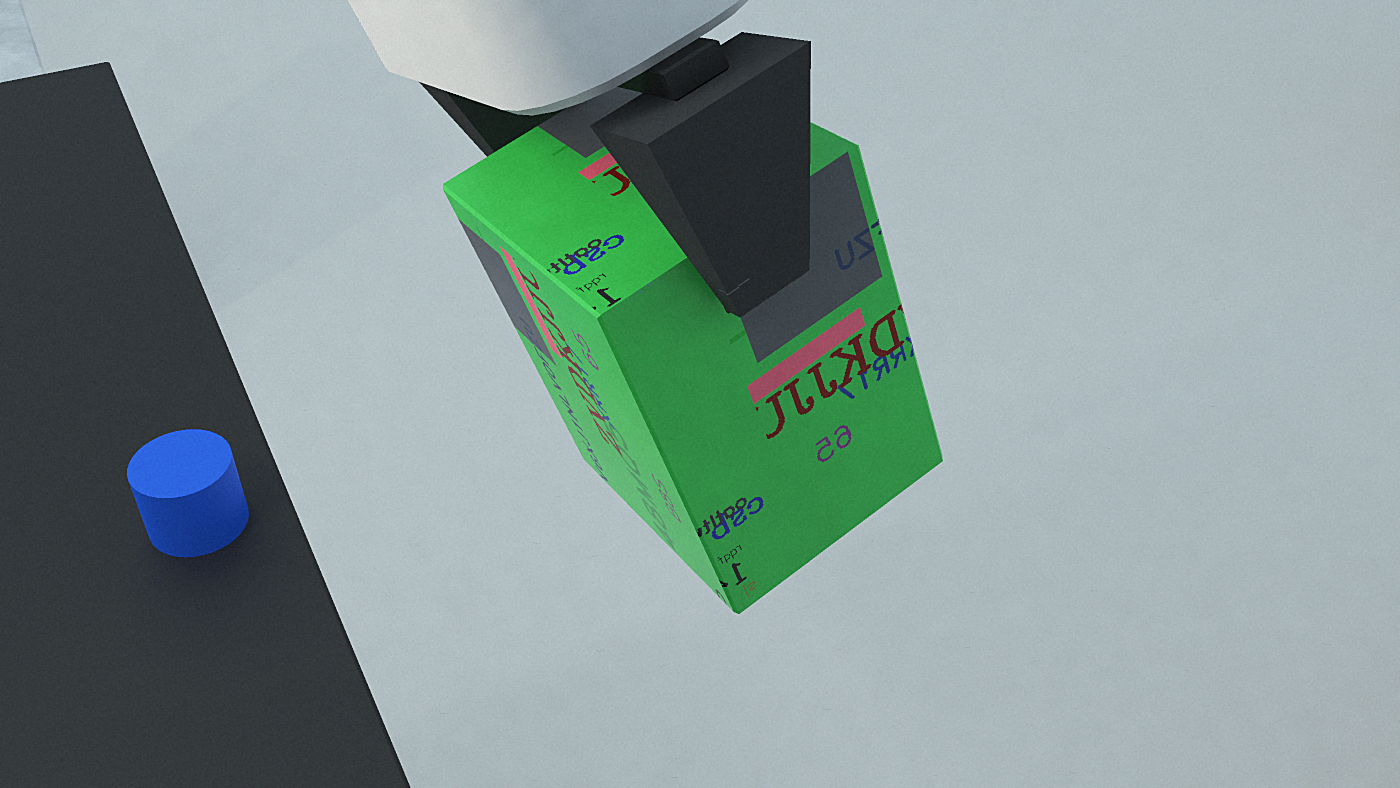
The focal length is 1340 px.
range offset the cylinder at column 188, row 492 behind the surface at column 512, row 94: 38.9 centimeters
range offset the surface at column 1299, row 764 behind the box at column 695, row 377: 140.5 centimeters
range offset the surface at column 598, row 428 behind the surface at column 763, row 42: 8.4 centimeters
range offset the surface at column 1022, row 580 behind the surface at column 670, row 285: 164.7 centimeters
depth reading for the surface at column 600, row 585: 189.4 centimeters
the cylinder at column 188, row 492–the box at column 695, row 377 distance: 42.6 centimeters
